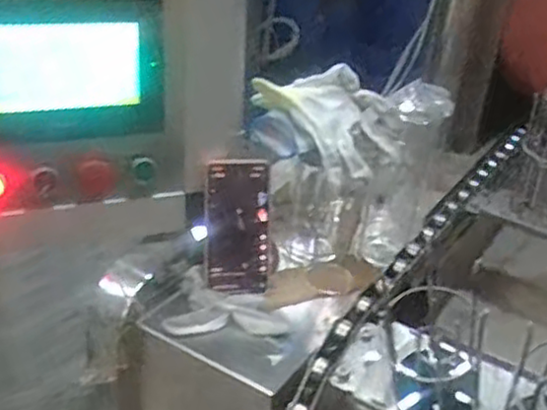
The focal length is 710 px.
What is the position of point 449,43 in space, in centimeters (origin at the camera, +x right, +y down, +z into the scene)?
(30.7, -28.0, 122.0)

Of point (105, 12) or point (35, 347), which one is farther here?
point (35, 347)

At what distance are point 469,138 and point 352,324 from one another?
725 mm

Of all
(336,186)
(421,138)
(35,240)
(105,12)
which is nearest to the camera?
(105,12)

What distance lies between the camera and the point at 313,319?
0.882 metres

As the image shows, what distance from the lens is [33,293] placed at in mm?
1879

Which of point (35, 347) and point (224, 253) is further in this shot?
point (35, 347)

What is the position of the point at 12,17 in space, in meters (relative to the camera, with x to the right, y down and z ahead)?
(-0.253, -0.182, 0.704)

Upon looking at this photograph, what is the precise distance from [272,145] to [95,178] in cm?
20.3

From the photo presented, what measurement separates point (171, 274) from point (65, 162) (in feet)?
0.608

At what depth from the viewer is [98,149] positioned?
2.590 ft

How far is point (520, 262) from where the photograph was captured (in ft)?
4.168

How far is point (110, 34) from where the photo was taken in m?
0.742

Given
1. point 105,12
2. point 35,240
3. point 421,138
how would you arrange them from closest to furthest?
point 105,12
point 421,138
point 35,240

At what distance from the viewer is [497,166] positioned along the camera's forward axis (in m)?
1.191

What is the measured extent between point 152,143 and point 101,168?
0.204ft

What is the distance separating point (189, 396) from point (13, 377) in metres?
1.213

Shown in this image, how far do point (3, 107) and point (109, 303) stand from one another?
23.7cm

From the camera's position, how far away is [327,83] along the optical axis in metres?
0.866

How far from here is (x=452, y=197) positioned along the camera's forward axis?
1.086m

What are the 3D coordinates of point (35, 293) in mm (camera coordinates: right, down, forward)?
(-617, 230, 1882)

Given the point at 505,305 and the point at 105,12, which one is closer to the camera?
the point at 105,12

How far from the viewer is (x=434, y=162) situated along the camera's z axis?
114.0cm
